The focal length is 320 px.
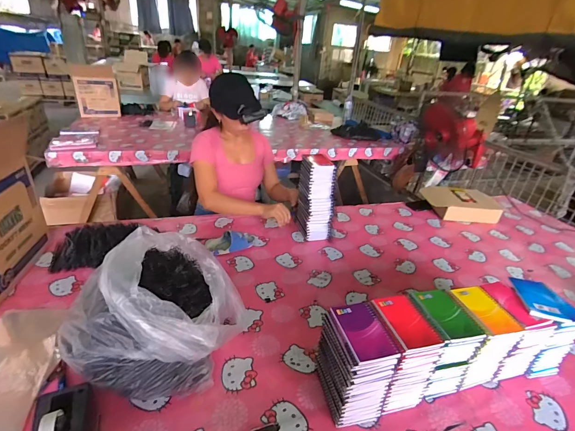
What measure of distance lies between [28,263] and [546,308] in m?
1.41

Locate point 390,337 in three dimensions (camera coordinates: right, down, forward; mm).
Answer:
(194, 230, 596)

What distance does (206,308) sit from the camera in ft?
2.45

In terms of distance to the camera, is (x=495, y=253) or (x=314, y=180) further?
(x=495, y=253)

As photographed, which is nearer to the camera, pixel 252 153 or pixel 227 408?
pixel 227 408

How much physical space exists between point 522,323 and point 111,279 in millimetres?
864

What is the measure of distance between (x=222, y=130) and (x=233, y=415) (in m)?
1.07

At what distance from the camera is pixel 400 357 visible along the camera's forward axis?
0.57m

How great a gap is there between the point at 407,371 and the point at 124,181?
221.5 cm

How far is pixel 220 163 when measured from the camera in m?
1.39

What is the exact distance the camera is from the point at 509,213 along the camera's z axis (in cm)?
163.5

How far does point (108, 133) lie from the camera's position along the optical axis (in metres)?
2.50

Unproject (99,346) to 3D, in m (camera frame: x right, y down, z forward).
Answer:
(-0.344, 0.239, 0.592)

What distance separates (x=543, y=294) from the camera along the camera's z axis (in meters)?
0.76

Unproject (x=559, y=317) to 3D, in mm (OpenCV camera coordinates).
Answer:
(617, 231, 711)

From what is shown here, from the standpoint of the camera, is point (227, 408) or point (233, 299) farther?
point (233, 299)

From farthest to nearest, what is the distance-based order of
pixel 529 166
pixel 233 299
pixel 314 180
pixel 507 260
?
pixel 529 166 > pixel 507 260 > pixel 314 180 > pixel 233 299

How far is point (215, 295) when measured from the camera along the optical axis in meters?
0.77

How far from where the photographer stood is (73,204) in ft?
7.24

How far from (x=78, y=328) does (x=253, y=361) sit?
0.36 metres

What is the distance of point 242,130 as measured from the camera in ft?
4.50

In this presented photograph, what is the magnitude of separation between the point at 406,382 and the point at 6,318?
39.80 inches

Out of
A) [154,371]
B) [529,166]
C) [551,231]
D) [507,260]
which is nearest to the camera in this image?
[154,371]
